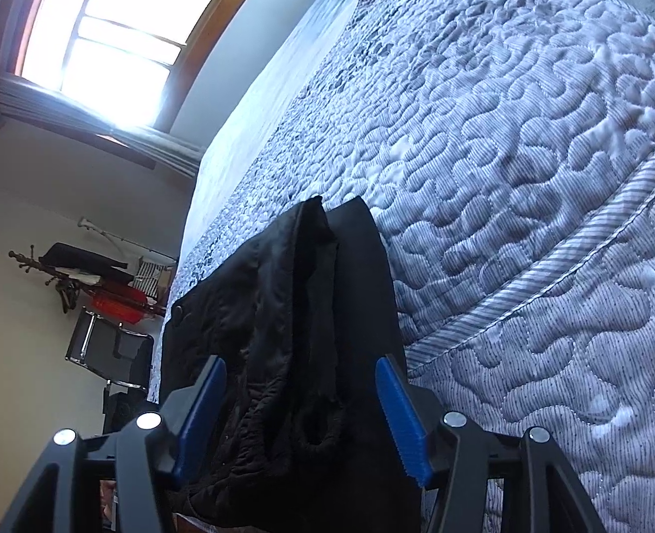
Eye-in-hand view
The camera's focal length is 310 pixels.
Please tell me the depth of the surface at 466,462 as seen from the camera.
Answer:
5.9 cm.
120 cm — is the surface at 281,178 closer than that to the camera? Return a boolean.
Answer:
True
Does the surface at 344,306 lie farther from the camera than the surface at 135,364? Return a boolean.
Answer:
False
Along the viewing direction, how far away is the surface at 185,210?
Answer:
257.8 cm.
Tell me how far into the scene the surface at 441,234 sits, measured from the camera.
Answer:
18.5 cm.
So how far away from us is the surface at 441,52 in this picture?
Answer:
23.2 cm.
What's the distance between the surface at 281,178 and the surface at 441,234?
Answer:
36.5 cm.
